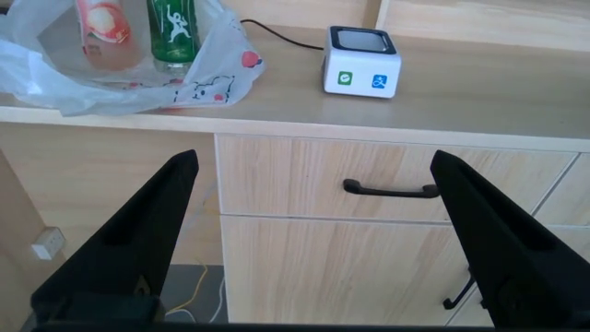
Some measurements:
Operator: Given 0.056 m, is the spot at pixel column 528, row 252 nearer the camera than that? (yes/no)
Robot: No
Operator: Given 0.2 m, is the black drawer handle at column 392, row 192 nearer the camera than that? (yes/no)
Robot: No
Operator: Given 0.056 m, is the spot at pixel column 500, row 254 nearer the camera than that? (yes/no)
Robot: No
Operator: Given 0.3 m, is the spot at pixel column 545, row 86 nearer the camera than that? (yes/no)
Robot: No
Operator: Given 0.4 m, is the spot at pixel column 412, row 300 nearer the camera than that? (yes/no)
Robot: No
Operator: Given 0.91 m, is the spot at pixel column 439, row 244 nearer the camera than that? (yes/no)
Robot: Yes
